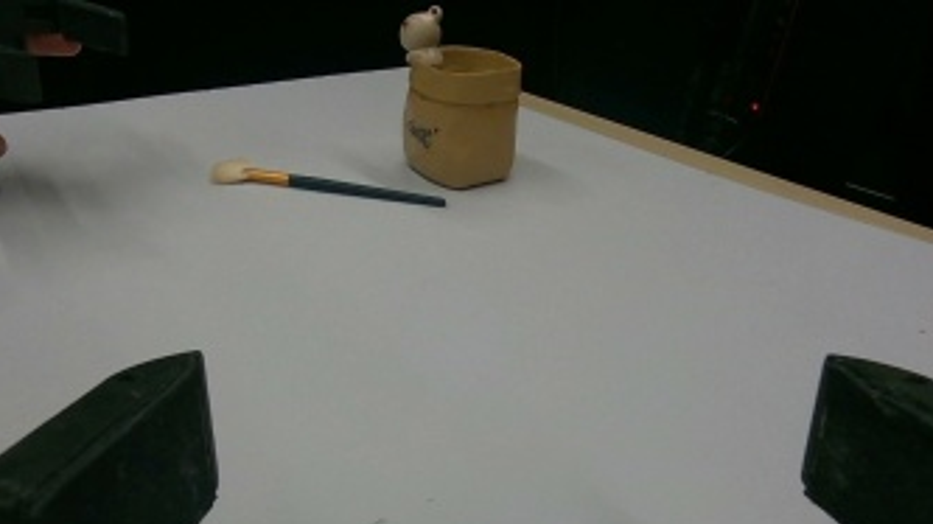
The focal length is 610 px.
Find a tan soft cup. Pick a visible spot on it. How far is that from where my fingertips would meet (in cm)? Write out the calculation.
Where the fingertips would meet: pixel (504, 370), depth ≈ 11.2 cm
Tan soft cup: pixel (463, 93), depth ≈ 37.8 cm
Forward = object depth − fingertip depth = 37.8 − 11.2 = 26.6 cm
Right of the fingertips ≈ -0.4 cm
Down from the fingertips ≈ -15.7 cm
Distance = √(forward² + right² + down²) = √(26.6² + (-0.4)² + (-15.7)²) = 30.9 cm
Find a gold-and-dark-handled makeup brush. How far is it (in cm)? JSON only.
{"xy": [236, 172], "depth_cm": 41.2}
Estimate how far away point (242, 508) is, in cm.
19.5
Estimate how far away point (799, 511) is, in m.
0.202
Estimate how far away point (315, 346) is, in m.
0.267
